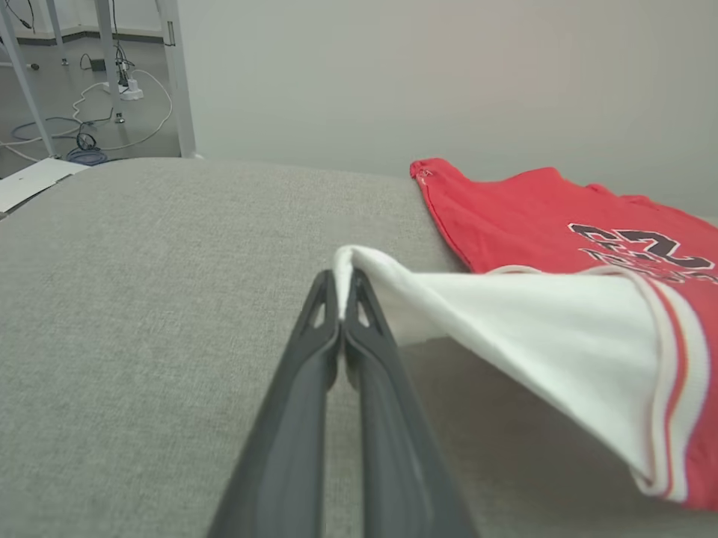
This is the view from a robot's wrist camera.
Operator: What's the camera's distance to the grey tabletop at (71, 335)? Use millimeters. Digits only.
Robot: 189
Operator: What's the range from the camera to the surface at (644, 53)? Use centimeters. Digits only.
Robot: 53.1
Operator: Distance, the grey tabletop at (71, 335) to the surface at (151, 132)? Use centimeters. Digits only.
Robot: 137.6
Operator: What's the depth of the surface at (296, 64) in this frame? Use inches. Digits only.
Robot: 21.3
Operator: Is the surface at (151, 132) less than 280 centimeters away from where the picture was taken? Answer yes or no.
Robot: yes
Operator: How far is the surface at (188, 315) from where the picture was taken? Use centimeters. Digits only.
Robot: 21.0
